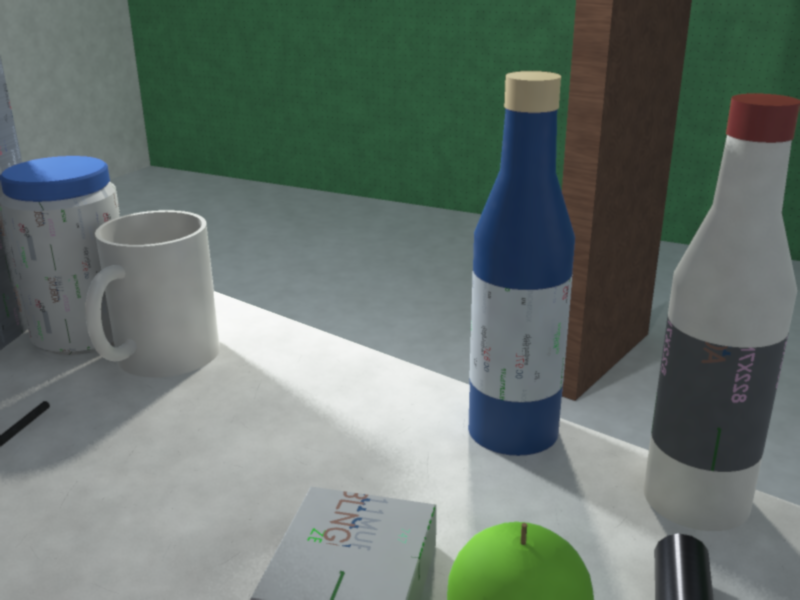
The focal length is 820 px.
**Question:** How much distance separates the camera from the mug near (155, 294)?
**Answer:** 0.59 meters

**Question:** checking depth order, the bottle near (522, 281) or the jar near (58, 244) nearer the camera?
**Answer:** the bottle

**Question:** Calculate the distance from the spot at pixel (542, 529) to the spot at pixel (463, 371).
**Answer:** 2.14 meters

